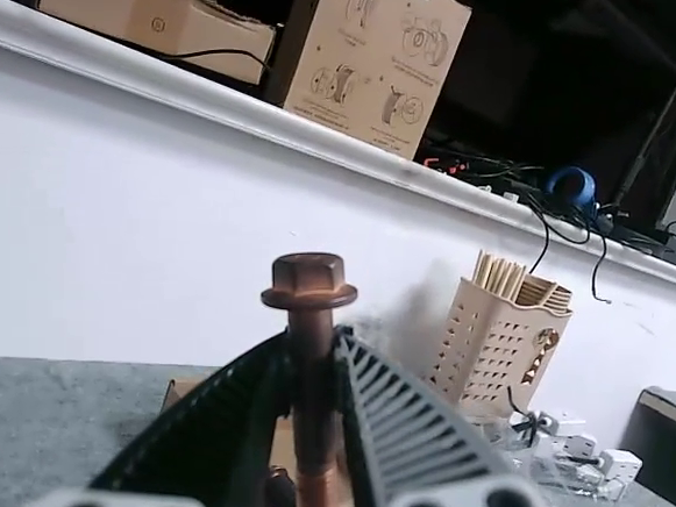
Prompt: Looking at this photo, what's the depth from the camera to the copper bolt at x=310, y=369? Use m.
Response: 0.121

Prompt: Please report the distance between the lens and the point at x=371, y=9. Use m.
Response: 0.628

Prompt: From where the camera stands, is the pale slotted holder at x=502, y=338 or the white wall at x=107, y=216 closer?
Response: white wall

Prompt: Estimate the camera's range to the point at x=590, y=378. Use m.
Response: 0.943

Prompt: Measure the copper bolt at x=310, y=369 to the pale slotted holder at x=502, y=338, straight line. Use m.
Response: 0.594

